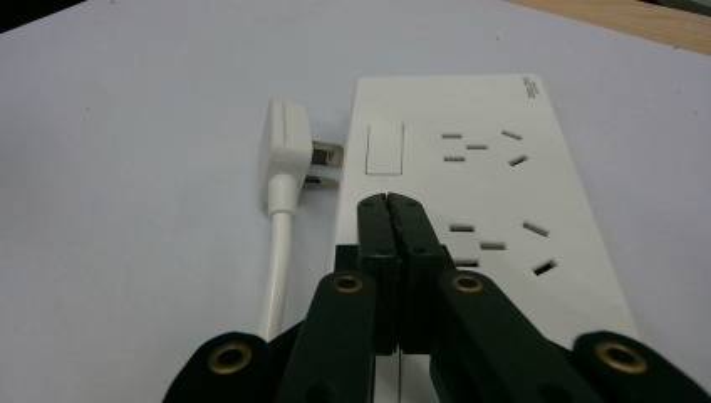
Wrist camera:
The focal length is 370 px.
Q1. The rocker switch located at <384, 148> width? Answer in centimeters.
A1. 1.3 cm

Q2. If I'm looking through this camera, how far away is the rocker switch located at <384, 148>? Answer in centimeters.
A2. 14.5 cm

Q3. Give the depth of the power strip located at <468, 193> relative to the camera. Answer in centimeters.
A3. 12.8 cm

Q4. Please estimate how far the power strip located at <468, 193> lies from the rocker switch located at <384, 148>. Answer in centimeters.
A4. 3.7 cm

